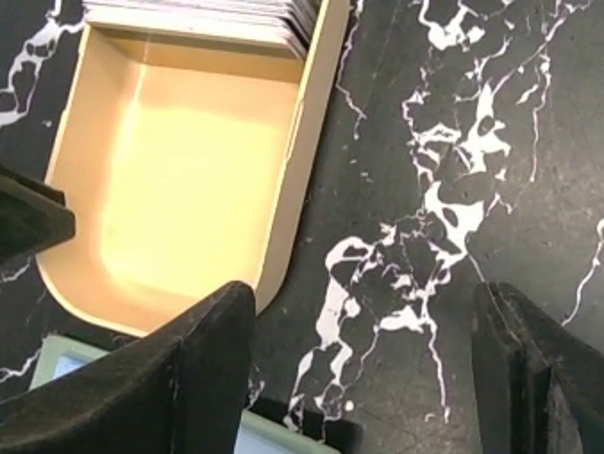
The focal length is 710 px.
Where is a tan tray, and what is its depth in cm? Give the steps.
Location: (186, 145)
Opposite edges: (74, 80), (317, 140)
Span in the image = √((317 − 74)² + (140 − 80)²) = 250 px
True span ≈ 10.4 cm
Depth = focal length × true span ÷ span in the image = 710 × 10.4 ÷ 250 = 29.5 cm
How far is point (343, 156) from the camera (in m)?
0.318
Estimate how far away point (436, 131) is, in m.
0.313
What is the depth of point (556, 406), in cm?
8.1
